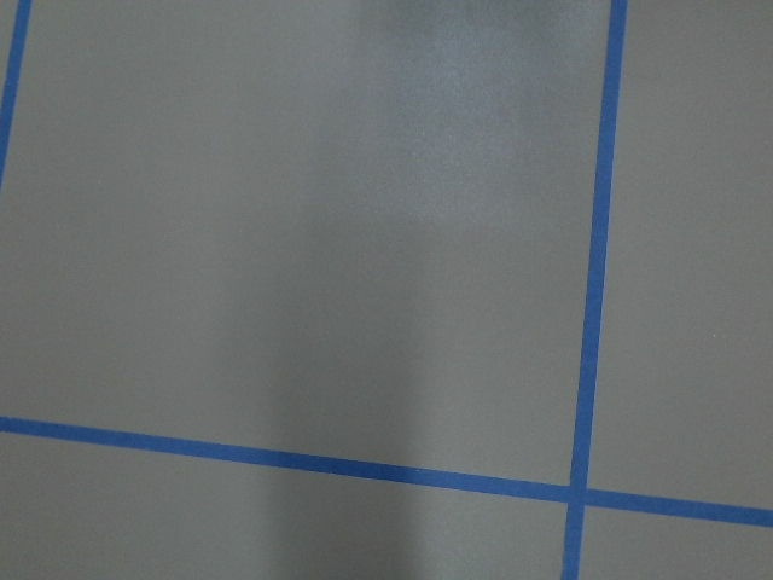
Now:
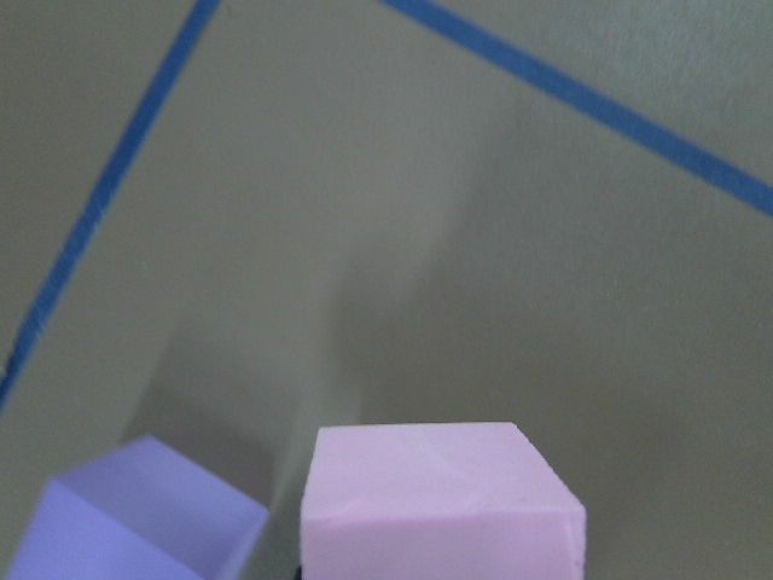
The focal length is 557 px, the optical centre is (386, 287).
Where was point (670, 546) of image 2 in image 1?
out of view
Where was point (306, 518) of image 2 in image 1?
out of view
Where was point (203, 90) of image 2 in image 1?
out of view
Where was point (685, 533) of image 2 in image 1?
out of view
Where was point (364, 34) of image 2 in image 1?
out of view
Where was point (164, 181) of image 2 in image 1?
out of view
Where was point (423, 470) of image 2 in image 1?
out of view
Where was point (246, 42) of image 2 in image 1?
out of view
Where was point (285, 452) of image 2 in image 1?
out of view
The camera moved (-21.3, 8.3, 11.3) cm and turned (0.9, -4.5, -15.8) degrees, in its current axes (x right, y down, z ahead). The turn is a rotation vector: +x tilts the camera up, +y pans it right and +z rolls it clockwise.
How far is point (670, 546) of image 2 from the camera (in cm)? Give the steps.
Same point in image 1: out of view, so can't triangulate
Depth ≈ 23.6 cm
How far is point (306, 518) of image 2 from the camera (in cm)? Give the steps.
Same point in image 1: out of view, so can't triangulate
Depth ≈ 11.6 cm
